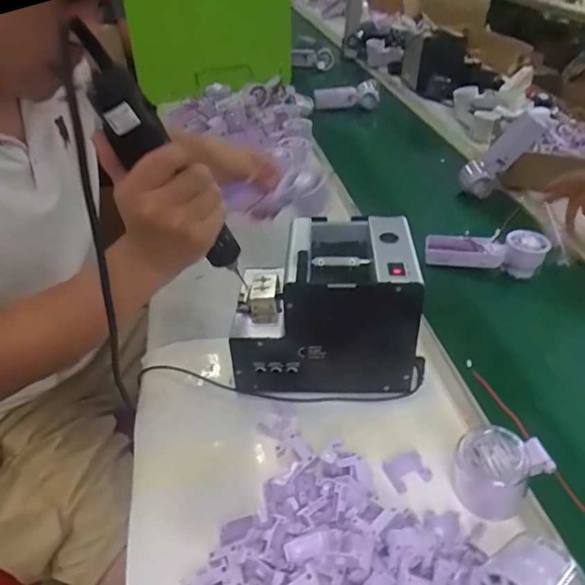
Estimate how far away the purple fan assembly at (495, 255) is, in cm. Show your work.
Edge pixels: (424, 248), (551, 248)
Actual size ≈ 18.5 cm
Apparent size = 551 - 424 = 127 px
Focal length ≈ 510 px
Depth = focal length × actual size / apparent size = 510 × 18.5 / 127 = 74.3 cm
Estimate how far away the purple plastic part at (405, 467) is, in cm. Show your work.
Edge pixels: (393, 486), (429, 469)
Actual size ≈ 3.6 cm
Apparent size = √((429 - 393)² + (486 - 469)²) = 40 px
Depth = focal length × actual size / apparent size = 510 × 3.6 / 40 = 45.9 cm
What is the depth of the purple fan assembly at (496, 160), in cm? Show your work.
Edge pixels: (464, 191), (540, 121)
Actual size ≈ 18.3 cm
Apparent size = √((540 - 464)² + (191 - 121)²) = 103 px
Depth = focal length × actual size / apparent size = 510 × 18.3 / 103 = 90.6 cm
